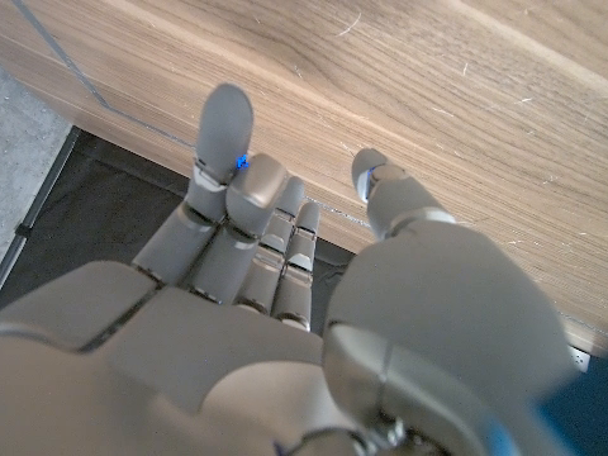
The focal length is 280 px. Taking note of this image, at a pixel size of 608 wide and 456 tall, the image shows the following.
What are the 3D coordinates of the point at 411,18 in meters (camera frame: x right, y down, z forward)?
(0.054, -0.100, 0.157)

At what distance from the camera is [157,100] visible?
1.152ft

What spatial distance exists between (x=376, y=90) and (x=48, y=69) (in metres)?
0.478

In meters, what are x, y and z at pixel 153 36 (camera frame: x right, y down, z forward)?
(-0.131, -0.154, 0.238)

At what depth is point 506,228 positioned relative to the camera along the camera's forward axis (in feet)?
1.094

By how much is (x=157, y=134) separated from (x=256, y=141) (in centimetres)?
22.9

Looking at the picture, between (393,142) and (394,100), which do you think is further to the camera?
(393,142)

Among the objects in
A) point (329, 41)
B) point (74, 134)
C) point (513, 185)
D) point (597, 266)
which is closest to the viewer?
point (329, 41)

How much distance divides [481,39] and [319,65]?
95 mm

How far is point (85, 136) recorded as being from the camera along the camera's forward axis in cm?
66.8

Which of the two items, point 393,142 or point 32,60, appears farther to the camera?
point 32,60

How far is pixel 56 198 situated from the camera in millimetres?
641

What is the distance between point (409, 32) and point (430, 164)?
130mm

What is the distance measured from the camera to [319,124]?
274 mm

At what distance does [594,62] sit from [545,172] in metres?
0.096

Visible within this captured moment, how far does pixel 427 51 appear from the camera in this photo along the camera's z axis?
0.561 ft

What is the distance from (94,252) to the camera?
0.630 meters

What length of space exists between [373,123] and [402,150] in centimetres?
4.0

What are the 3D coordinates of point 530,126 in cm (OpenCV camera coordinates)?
(13.9, -5.8, 19.6)

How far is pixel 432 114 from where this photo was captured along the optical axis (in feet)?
0.705

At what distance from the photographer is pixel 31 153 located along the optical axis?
582 millimetres

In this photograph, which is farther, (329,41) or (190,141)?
(190,141)

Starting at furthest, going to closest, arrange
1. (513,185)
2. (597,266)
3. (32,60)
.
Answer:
1. (32,60)
2. (597,266)
3. (513,185)
